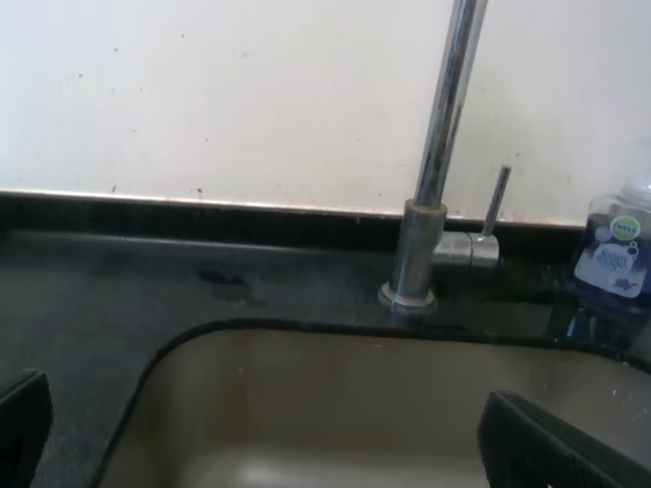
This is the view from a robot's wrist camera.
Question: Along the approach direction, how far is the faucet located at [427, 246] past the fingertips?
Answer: 28.3 centimetres

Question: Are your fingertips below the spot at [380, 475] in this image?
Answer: no

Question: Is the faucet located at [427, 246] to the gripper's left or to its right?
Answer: right

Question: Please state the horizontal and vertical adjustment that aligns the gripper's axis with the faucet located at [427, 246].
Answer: right 14.0 centimetres and down 11.0 centimetres

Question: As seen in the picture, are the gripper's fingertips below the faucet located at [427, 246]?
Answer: yes

